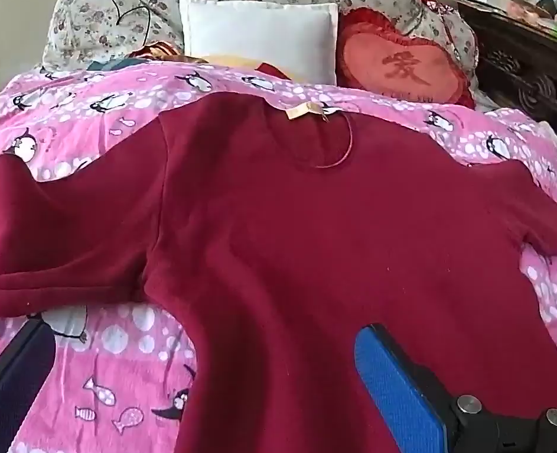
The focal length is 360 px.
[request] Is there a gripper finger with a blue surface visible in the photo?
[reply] Yes, a gripper finger with a blue surface is visible.
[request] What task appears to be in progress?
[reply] The gripper appears to be about to handle or fold a dark red garment that is spread out flat.
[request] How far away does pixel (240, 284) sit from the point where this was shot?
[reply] 25.9 cm or so.
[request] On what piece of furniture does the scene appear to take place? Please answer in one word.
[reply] Bed
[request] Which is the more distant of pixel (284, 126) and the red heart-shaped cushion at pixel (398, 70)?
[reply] The red heart-shaped cushion at pixel (398, 70) is the farther one.
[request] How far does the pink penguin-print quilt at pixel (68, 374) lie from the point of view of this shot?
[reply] Looks like 19.2 cm.
